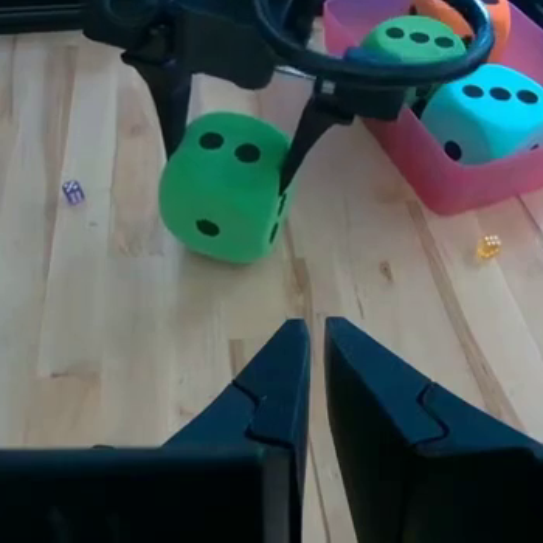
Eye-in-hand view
Input: Would a small pan to the right move the pink tray at (528, 180) closer to the edge of the picture?
Output: no
Input: Gust hitting the teal die at (489, 112) on its centre-facing side: would it move left or right in the photo?
Output: right
Input: Working left-to-right across the frame, which of the bright green die at (225, 186) and the teal die at (489, 112) gets handled last, the bright green die at (225, 186) or the teal die at (489, 112)?
Output: the teal die
